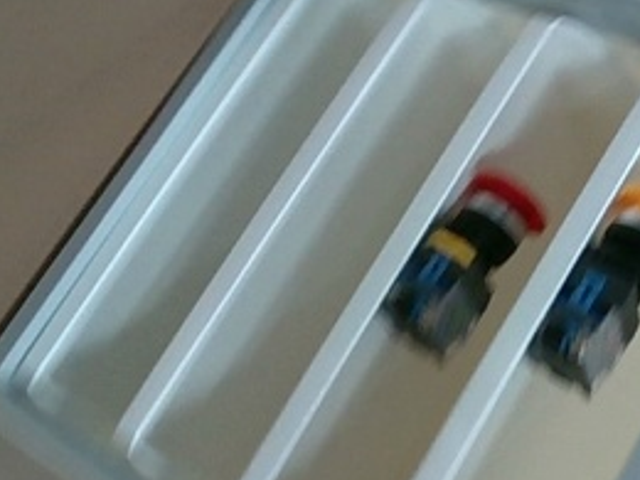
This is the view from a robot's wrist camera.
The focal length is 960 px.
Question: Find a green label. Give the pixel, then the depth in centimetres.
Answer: Green label not found.

Question: Estimate the distance between the camera and the point at (45,350).
Answer: Roughly 44.2cm.

Question: How far from the camera would you say the point at (631,13) is?
Answer: Roughly 38.7cm.

Question: Between the yellow-capped button at (614,281) and the point at (3,301), what's the distance?
Answer: Roughly 27.2cm.

